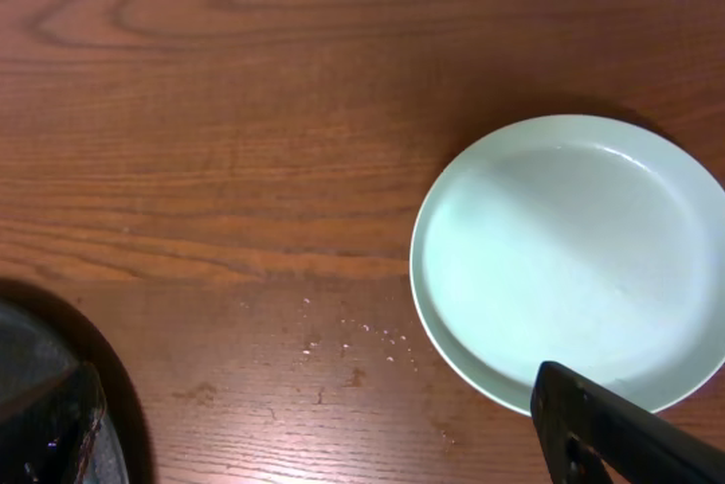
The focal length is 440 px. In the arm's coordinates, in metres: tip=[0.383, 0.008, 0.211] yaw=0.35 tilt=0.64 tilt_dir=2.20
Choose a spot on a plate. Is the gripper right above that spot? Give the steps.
Plate: at (583, 256)
Going straight down, the gripper lands at: (375, 346)
Offset right in the image ≈ 0.136 m
Offset up in the image ≈ 0.059 m
Image right, in the arm's axes = (cos(yaw), sin(yaw)) = (cos(0.35), sin(0.35)) = (0.939, 0.343)
Image up, in the arm's axes = (-sin(yaw), cos(yaw)) = (-0.343, 0.939)
Move = offset right · image right + offset up · image up = 0.136 · (0.939, 0.343) + 0.059 · (-0.343, 0.939) = (0.107, 0.102) m
Target = tip + move = (0.383, 0.008) + (0.107, 0.102) = (0.490, 0.110) m
Distance to move = √(0.107² + 0.102²) = 0.148 m
Lined up (within 0.02 m)? 0.148 ≥ 0.02, so no
